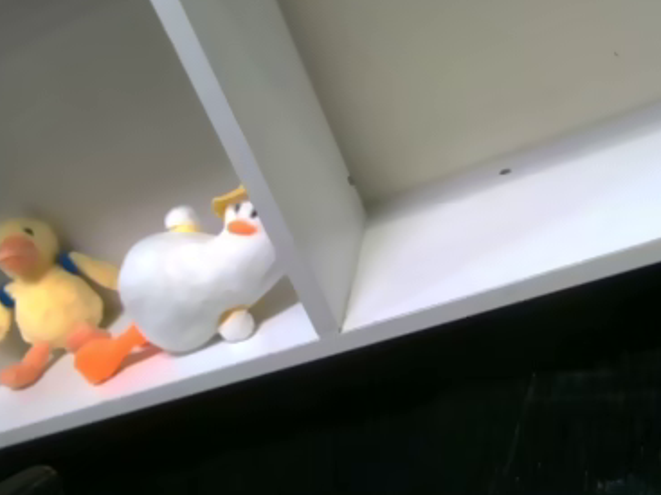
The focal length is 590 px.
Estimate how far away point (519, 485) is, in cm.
30.1
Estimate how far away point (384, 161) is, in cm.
46.5
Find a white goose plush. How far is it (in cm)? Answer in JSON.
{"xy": [197, 276], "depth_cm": 34.4}
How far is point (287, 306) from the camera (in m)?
0.364
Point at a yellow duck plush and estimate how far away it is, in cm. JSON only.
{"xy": [49, 299], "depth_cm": 44.7}
